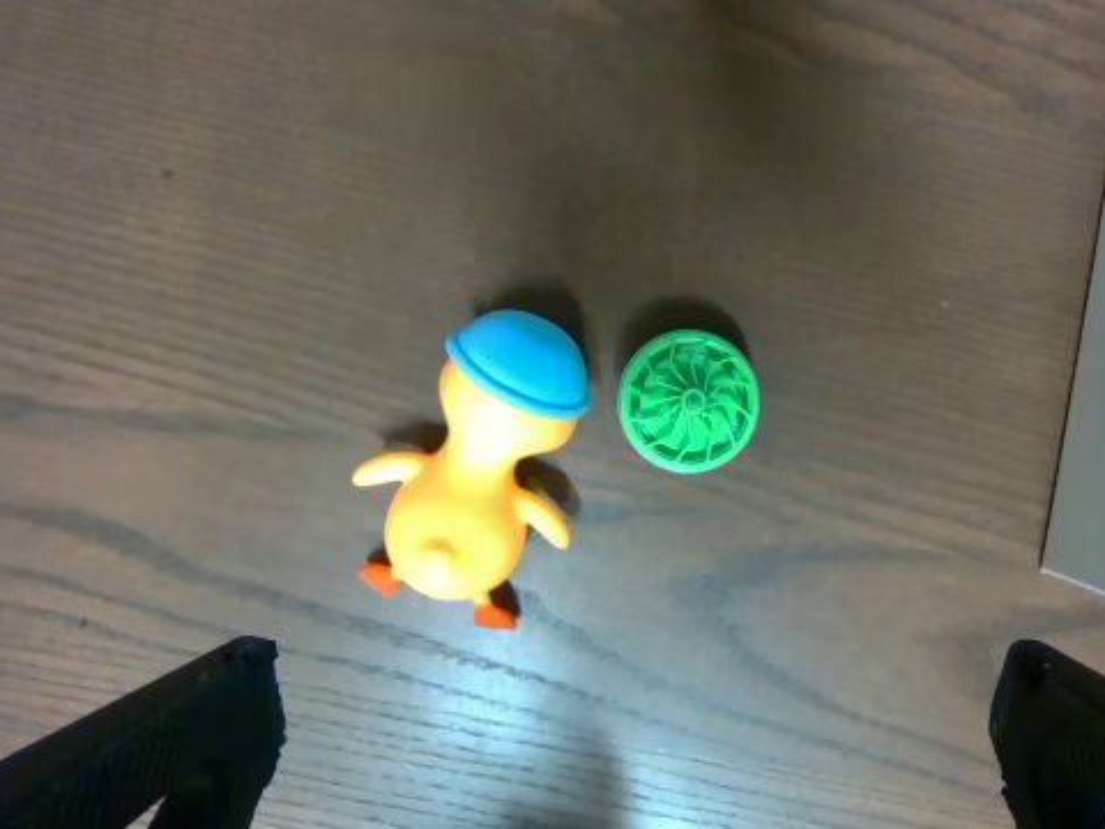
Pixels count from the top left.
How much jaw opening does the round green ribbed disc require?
About 5.0 centimetres
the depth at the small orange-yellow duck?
About 25.3 centimetres
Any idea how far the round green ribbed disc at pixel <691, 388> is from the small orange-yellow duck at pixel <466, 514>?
About 9.0 centimetres
